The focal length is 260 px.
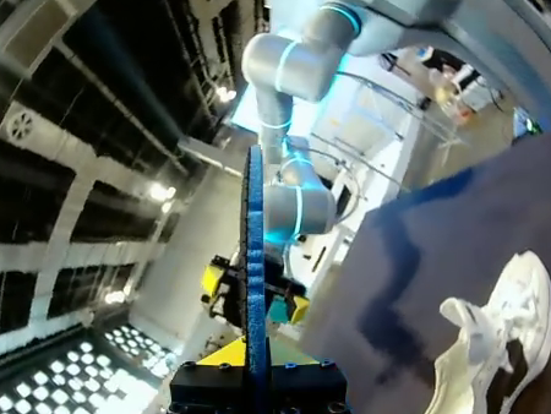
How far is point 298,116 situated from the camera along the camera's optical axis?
205.1 centimetres

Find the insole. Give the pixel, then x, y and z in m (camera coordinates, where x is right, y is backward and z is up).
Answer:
(254, 245), at (-0.008, -0.093, -0.014)

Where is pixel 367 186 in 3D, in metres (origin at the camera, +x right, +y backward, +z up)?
(1.302, -3.496, 0.306)

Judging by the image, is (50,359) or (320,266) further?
(50,359)

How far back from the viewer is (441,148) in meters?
2.120

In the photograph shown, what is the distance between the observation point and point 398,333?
458 mm

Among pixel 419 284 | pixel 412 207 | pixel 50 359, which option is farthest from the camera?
pixel 50 359

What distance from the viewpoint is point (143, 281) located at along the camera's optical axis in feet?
22.005

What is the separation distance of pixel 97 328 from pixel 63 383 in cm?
214.2

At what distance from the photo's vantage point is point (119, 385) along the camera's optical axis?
15.357 ft

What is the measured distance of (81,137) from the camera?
136.39 inches

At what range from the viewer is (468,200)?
17.83 inches

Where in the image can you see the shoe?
(486, 368)

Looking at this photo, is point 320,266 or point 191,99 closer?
point 320,266

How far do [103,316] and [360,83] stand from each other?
27.537 feet

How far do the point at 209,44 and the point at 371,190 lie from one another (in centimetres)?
509.0

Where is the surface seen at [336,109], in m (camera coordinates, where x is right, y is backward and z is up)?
(0.868, -3.454, 1.400)

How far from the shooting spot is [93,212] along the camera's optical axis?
14.499 feet

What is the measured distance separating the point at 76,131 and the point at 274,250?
4.601 metres
